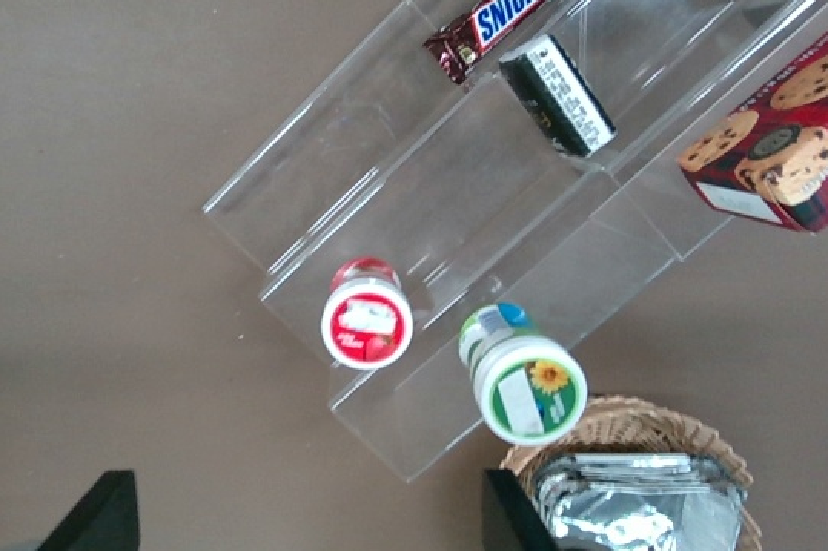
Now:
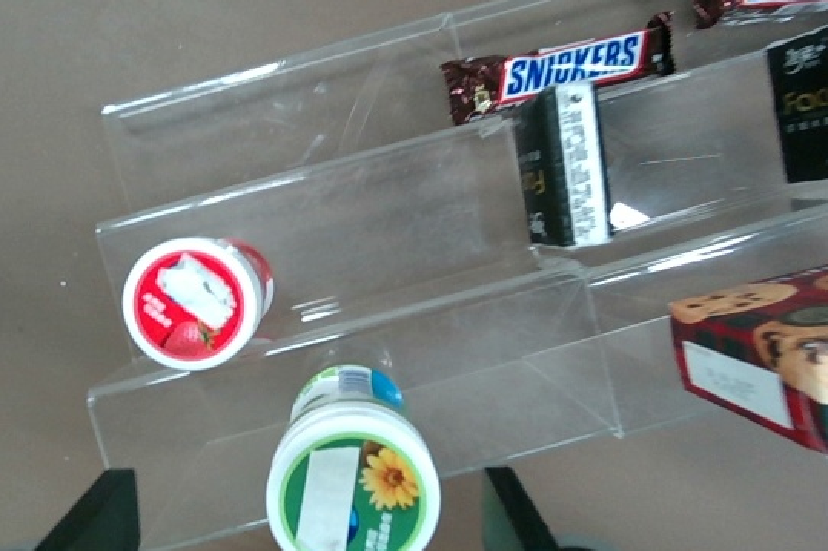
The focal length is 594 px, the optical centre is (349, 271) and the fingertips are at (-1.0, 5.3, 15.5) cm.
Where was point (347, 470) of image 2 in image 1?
[522, 383]
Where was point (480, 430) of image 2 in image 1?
[584, 304]
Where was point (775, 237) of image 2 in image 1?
[740, 63]
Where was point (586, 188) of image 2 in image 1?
[580, 110]
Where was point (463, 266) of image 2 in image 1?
[517, 192]
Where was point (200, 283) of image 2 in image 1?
[367, 312]
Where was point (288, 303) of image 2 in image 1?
[412, 281]
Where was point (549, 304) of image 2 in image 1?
[591, 202]
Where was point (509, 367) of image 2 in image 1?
[584, 256]
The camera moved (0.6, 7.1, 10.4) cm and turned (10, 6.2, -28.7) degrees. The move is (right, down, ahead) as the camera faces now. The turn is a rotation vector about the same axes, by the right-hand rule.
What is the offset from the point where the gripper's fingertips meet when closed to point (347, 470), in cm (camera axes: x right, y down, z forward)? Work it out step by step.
Same point in image 1: (522, 383)
Lens distortion: small
Without the rotation = (522, 383) rotated by (-10, -6.2, 28.7) degrees = (361, 545)
Shift in y = 545 − 470 = 75 px
Pixels from centre = 545 − 271 = 274 px
Depth = (focal length × move down − pixels from centre × move ahead) ÷ shift = (594 × 7.1 − 274 × 10.4) ÷ 75 = (4217.4 − 2849.6) ÷ 75 = 1367.8 ÷ 75 = 18.2 cm
Right of the camera = (x − centre x) × depth ÷ focal length = (347 − 349) × 18.2 ÷ 594 = -0.1 cm
Down from the camera = (y − centre y) × depth ÷ focal length = (470 − 271) × 18.2 ÷ 594 = 6.1 cm
Offset = (right, down, depth) − fingertips = (-0.1, 6.1, 18.2) − (-1.0, 5.3, 15.5) = (0.9, 0.8, 2.7) cm
Would the fingertips close on that exact spot? no
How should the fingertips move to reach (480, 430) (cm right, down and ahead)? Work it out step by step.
Same point in image 1: (584, 304)
Lens distortion: small
Without the rotation = (584, 304) rotated by (-10, -6.2, 28.7) degrees = (453, 498)
Shift in y = 498 − 430 = 68 px
Pixels from centre = 498 − 271 = 227 px
Depth = (focal length × move down − pixels from centre × move ahead) ÷ shift = (594 × 7.1 − 227 × 10.4) ÷ 68 = (4217.4 − 2360.8) ÷ 68 = 1856.6 ÷ 68 = 27.3 cm
Right of the camera = (x − centre x) × depth ÷ focal length = (480 − 349) × 27.3 ÷ 594 = 6.0 cm
Down from the camera = (y − centre y) × depth ÷ focal length = (430 − 271) × 27.3 ÷ 594 = 7.3 cm
Offset = (right, down, depth) − fingertips = (6.0, 7.3, 27.3) − (-1.0, 5.3, 15.5) = (7.0, 2.0, 11.8) cm
Would the fingertips close on that exact spot? no
